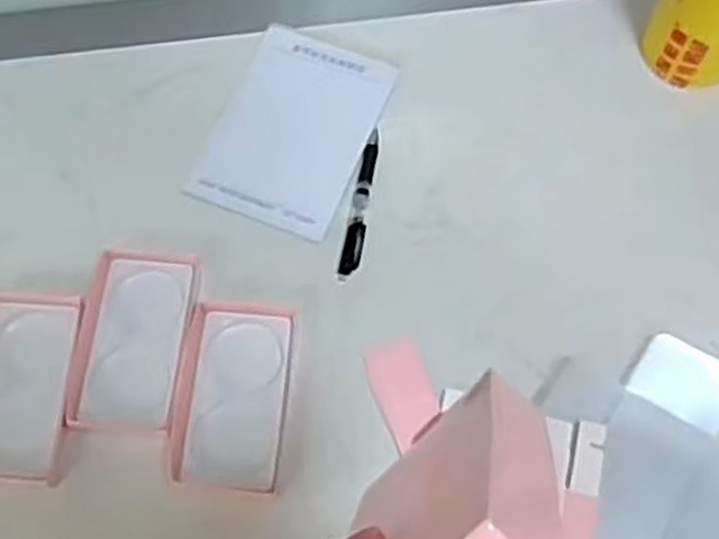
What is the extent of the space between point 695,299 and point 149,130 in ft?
1.571

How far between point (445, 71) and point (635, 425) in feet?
1.153

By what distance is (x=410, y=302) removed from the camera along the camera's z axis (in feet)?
2.391

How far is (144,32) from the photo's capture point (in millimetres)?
1004

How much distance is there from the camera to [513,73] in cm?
81.5

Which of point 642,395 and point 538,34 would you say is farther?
point 538,34

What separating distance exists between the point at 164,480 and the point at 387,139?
1.128 feet

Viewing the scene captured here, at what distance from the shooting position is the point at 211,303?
698 millimetres

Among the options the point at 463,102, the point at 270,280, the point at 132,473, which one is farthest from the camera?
the point at 463,102

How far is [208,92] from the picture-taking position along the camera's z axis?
793mm

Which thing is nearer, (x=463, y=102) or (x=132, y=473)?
(x=132, y=473)

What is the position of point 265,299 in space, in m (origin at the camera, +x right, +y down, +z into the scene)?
(-0.076, 0.024, 0.721)

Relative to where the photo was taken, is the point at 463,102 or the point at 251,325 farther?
the point at 463,102

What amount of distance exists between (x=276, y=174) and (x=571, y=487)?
1.144ft

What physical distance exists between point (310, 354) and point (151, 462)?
14.6cm

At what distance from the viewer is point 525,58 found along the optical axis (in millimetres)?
824

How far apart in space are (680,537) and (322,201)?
0.378 m

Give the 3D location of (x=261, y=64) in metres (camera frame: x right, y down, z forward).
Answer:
(-0.089, -0.186, 0.809)

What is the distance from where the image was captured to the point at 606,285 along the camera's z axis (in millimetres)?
738

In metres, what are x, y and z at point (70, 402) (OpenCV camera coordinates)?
(-0.218, 0.100, 0.668)

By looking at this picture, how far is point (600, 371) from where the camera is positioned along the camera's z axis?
70.0 cm

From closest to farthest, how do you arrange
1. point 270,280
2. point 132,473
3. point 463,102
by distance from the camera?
point 132,473 < point 270,280 < point 463,102

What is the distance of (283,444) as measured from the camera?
66.9 centimetres
